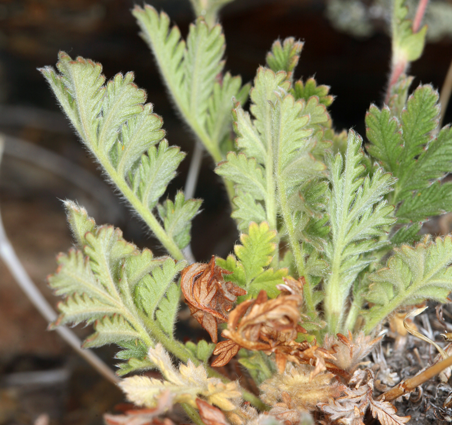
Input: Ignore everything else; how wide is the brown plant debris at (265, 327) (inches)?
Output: 0.5 in
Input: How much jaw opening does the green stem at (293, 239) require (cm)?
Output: 0.2 cm
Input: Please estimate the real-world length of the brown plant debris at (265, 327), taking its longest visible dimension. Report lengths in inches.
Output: 0.7 in
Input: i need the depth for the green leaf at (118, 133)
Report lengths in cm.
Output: 12.7 cm
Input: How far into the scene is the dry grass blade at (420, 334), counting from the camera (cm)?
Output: 12.0 cm
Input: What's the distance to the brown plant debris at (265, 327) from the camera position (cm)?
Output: 10.8 cm
